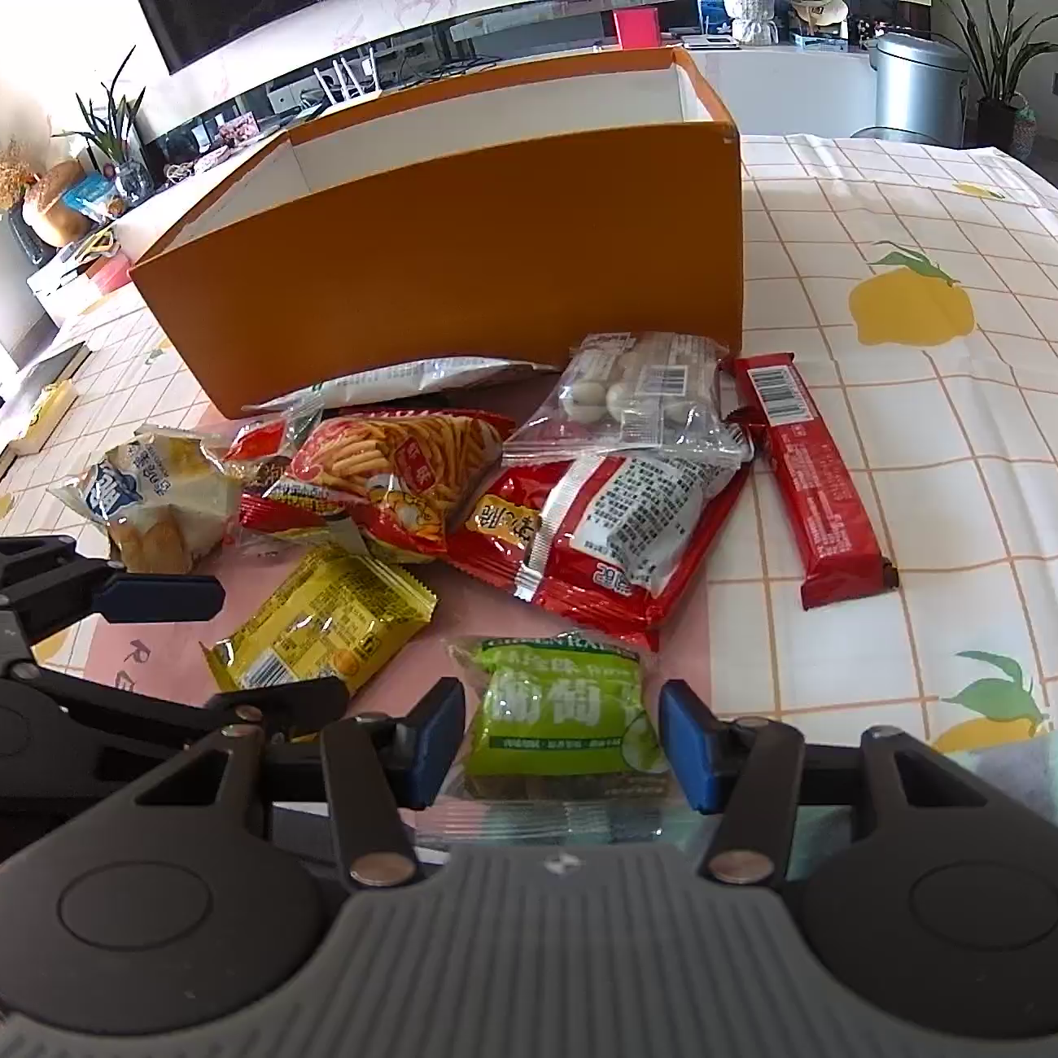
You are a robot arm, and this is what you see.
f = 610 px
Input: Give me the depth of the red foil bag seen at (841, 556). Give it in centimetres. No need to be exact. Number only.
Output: 19
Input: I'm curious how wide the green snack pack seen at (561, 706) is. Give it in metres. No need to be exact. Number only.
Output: 0.04
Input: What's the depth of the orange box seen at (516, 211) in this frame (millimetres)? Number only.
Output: 212
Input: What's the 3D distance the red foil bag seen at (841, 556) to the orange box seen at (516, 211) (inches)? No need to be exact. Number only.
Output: 7
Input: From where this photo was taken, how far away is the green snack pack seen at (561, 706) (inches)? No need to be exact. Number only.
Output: 5
